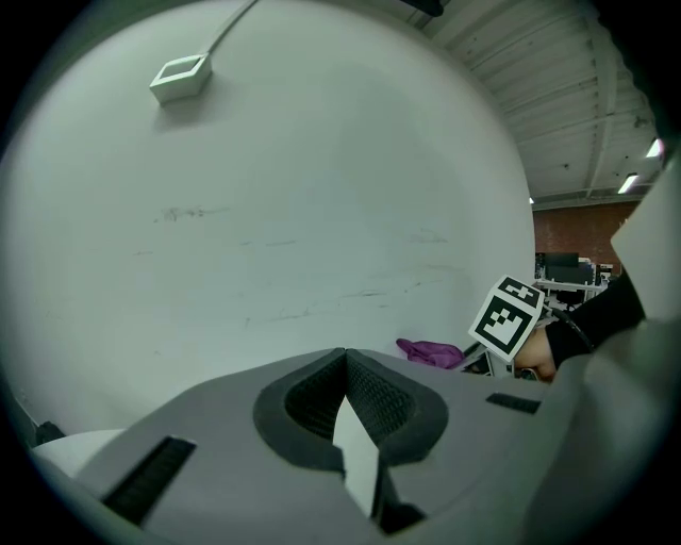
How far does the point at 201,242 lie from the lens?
0.539 feet

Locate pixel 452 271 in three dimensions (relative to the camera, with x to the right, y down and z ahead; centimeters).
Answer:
(25.5, 0.4, 33.0)

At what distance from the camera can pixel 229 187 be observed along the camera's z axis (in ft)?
0.564

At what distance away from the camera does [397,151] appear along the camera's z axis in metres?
0.261

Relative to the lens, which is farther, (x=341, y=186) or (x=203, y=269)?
(x=341, y=186)

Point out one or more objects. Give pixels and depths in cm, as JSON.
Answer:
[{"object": "cloth", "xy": [435, 350], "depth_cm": 24.4}]

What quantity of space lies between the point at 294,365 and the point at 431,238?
0.323 metres

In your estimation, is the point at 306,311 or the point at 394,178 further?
the point at 394,178

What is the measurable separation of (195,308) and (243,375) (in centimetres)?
17.0

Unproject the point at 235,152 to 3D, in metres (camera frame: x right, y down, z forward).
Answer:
(-0.149, -0.164, 0.169)

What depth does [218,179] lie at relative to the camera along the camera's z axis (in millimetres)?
166

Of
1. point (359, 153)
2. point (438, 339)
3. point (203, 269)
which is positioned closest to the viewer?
point (203, 269)

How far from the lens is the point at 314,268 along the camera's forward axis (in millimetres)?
220

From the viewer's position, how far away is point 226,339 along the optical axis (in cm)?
17.9

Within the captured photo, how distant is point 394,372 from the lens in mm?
74

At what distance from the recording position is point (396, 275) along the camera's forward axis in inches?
10.61

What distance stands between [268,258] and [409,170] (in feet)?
0.981

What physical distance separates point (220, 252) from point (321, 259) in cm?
13.5
